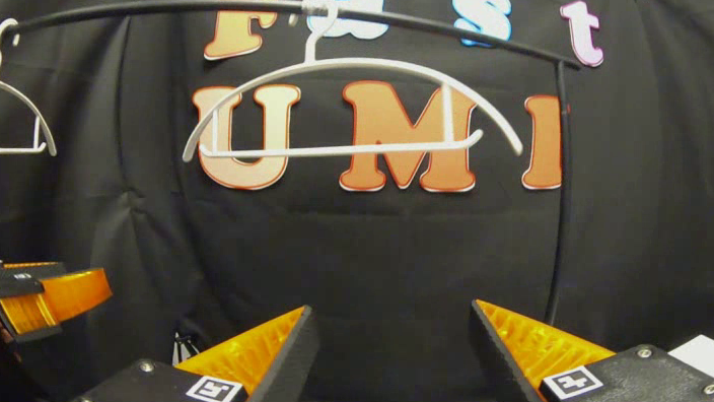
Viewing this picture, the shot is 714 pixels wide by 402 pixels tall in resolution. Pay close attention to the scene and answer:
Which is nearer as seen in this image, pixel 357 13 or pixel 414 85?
pixel 357 13

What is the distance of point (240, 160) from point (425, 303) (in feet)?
2.26

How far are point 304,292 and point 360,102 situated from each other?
0.62 meters

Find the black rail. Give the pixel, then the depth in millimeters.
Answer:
[159, 9], 259 millimeters

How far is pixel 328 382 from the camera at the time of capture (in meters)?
0.96

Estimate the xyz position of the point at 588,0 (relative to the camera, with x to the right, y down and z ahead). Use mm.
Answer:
(847, -802, 738)

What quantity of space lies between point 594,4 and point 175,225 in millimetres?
1691

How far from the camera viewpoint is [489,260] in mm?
880

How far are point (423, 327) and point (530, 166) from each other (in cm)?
63.1

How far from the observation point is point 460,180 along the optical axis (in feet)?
2.75

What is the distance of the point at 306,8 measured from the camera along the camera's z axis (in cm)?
30.1

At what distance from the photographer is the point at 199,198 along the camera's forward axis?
2.810ft

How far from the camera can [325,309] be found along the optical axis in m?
0.91

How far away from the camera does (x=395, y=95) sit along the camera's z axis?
0.80 meters

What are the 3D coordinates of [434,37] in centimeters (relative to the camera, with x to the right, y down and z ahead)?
(21.2, -51.4, 77.7)

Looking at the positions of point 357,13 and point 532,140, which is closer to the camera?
point 357,13

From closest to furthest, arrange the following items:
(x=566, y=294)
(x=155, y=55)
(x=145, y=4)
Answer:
1. (x=145, y=4)
2. (x=155, y=55)
3. (x=566, y=294)

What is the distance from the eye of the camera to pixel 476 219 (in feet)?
2.81
